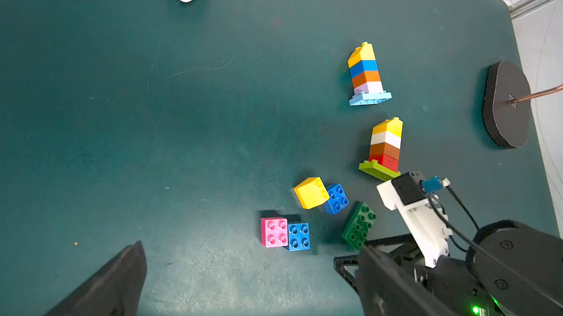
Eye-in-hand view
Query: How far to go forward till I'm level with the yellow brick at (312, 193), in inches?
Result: 7.2 in
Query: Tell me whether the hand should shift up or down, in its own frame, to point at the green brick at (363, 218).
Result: Down
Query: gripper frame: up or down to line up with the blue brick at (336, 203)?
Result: Down
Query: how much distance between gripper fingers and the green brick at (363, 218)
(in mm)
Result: 306 mm
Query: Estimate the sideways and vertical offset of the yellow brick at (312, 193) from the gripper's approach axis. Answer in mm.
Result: Right 83 mm / down 121 mm
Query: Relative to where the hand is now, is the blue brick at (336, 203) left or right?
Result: Right
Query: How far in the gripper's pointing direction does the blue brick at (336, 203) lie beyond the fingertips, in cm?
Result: 18.9 cm
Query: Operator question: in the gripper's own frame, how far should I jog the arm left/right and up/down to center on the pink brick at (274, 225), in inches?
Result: Right 1.1 in / down 5.8 in
